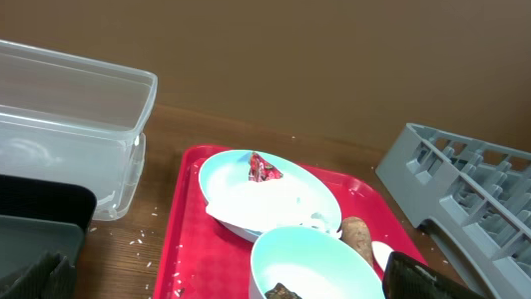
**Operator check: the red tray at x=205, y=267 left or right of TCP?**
Left.

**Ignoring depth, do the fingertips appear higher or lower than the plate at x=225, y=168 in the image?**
Lower.

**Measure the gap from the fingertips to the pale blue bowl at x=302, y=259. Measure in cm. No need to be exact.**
About 24 cm.

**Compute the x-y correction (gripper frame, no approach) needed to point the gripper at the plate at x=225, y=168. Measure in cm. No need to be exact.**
Left 1 cm; down 14 cm.

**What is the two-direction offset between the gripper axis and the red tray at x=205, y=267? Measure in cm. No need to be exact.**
Left 2 cm; down 16 cm.

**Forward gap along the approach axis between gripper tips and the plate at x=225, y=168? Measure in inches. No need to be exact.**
About 12 in.

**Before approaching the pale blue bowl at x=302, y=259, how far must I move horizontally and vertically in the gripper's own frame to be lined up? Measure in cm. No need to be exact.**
Right 7 cm; down 16 cm.

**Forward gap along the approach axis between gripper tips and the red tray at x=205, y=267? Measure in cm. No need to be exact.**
About 16 cm.

